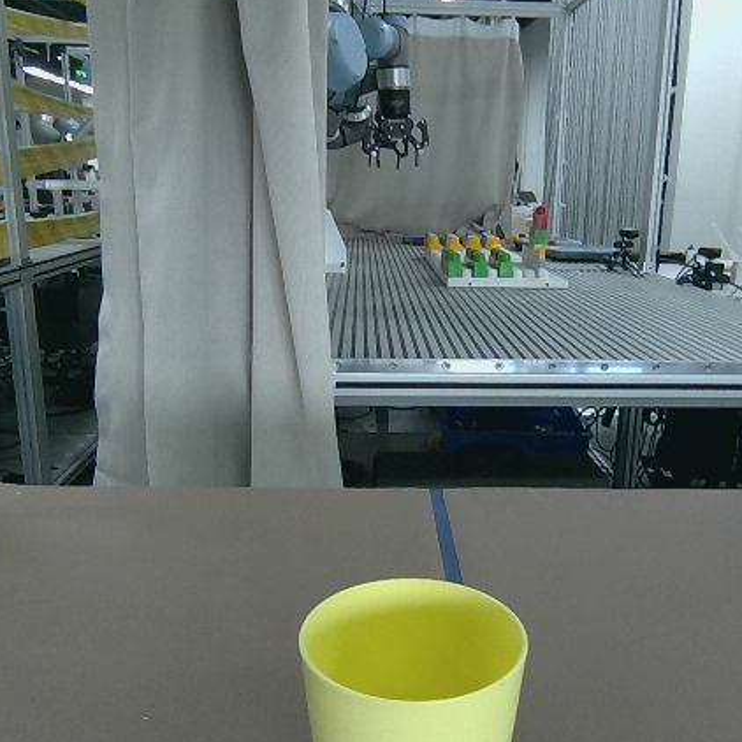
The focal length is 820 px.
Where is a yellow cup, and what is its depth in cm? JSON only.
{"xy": [414, 661], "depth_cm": 32.0}
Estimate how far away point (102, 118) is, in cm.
108.9
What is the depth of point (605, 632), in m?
0.45
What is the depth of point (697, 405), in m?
1.26
